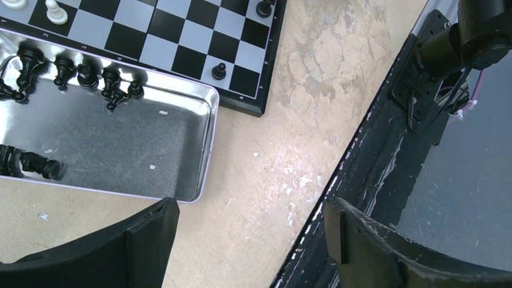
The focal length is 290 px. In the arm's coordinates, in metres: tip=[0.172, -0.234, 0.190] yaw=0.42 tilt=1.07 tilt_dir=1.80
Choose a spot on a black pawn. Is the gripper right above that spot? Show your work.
Black pawn: at (218, 71)
Spot straight below the gripper: (204, 210)
Gap right in the picture ≈ 0.003 m
Gap up in the picture ≈ 0.147 m
Picture right, in the arm's axes = (cos(yaw), sin(yaw)) = (cos(0.42), sin(0.42)) = (0.913, 0.408)
Picture up, in the arm's axes = (-sin(yaw), cos(yaw)) = (-0.408, 0.913)
Move = gap right × picture right + gap up × picture up = 0.003 × (0.913, 0.408) + 0.147 × (-0.408, 0.913) = (-0.057, 0.135) m
New position = tip + move = (0.172, -0.234) + (-0.057, 0.135) = (0.115, -0.099) m
Length of the move = √((-0.057)² + 0.135²) = 0.147 m
Lined up (within 0.02 m)? 0.147 ≥ 0.02, so no
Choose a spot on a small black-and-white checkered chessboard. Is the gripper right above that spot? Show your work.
Small black-and-white checkered chessboard: at (176, 30)
Spot straight below the gripper: (204, 210)
Gap right in the picture ≈ -0.044 m
Gap up in the picture ≈ 0.188 m
Picture right, in the arm's axes = (cos(yaw), sin(yaw)) = (cos(0.42), sin(0.42)) = (0.913, 0.408)
Picture up, in the arm's axes = (-sin(yaw), cos(yaw)) = (-0.408, 0.913)
Move = gap right × picture right + gap up × picture up = -0.044 × (0.913, 0.408) + 0.188 × (-0.408, 0.913) = (-0.117, 0.154) m
New position = tip + move = (0.172, -0.234) + (-0.117, 0.154) = (0.055, -0.080) m
Length of the move = √((-0.117)² + 0.154²) = 0.193 m
Lined up (within 0.02 m)? 0.193 ≥ 0.02, so no
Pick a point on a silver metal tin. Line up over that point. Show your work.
Silver metal tin: at (134, 151)
Spot straight below the gripper: (204, 210)
Gap right in the picture ≈ -0.074 m
Gap up in the picture ≈ 0.057 m
Picture right, in the arm's axes = (cos(yaw), sin(yaw)) = (cos(0.42), sin(0.42)) = (0.913, 0.408)
Picture up, in the arm's axes = (-sin(yaw), cos(yaw)) = (-0.408, 0.913)
Move = gap right × picture right + gap up × picture up = -0.074 × (0.913, 0.408) + 0.057 × (-0.408, 0.913) = (-0.091, 0.022) m
New position = tip + move = (0.172, -0.234) + (-0.091, 0.022) = (0.081, -0.212) m
Length of the move = √((-0.091)² + 0.022²) = 0.094 m
Lined up to begin with (within 0.02 m)? 0.094 ≥ 0.02, so no
